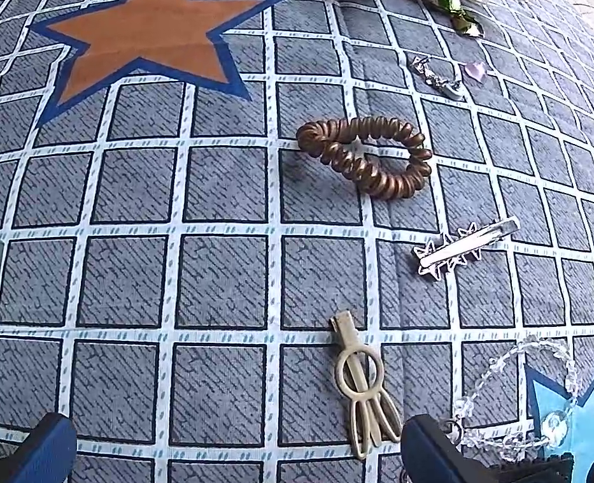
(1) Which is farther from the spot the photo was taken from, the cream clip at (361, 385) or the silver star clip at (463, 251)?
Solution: The silver star clip
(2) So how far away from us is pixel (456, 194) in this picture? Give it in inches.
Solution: 7.2 inches
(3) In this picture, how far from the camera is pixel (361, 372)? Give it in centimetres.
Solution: 13.9 centimetres
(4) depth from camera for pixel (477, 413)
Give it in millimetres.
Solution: 144 millimetres
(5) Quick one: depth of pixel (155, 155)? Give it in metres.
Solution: 0.163 metres
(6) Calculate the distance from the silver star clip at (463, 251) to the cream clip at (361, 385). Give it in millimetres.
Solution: 75 millimetres
